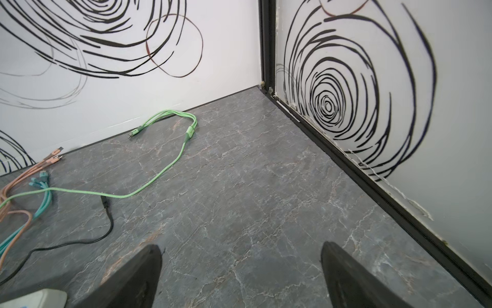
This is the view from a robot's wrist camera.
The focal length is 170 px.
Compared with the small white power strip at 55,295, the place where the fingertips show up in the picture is higher.
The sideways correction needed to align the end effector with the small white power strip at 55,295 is 20 cm left.
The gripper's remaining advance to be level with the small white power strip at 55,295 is 4 cm.
